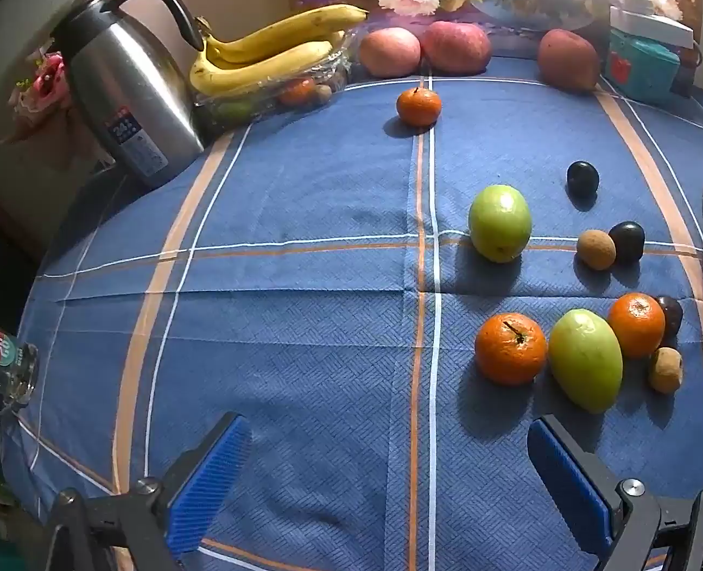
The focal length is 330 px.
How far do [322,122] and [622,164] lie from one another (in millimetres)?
289

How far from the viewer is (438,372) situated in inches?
6.66

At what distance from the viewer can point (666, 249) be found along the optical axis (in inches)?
6.33

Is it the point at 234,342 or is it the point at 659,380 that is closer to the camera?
the point at 659,380

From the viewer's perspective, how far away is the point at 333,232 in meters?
0.234

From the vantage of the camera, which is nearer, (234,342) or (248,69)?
(234,342)

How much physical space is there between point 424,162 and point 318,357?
0.171 m

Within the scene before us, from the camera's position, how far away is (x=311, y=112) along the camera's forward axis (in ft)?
1.081

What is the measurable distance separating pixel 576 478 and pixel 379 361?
0.414 feet

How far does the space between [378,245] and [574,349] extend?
0.137 meters

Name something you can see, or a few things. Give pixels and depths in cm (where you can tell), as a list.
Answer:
- glass mug (1, 369)
- green mango (586, 360): 12.3 cm
- steel thermos (126, 93)

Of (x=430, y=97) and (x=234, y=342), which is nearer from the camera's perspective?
(x=234, y=342)

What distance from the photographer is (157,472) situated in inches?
7.01

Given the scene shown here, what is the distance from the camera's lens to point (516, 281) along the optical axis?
182 mm

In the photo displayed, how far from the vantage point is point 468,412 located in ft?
0.507

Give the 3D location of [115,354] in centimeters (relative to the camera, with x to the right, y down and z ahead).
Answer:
(-21.3, 5.4, 23.9)

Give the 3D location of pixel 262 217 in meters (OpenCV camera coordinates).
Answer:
(-0.073, -0.055, 0.261)

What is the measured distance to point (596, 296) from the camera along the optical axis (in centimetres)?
16.4
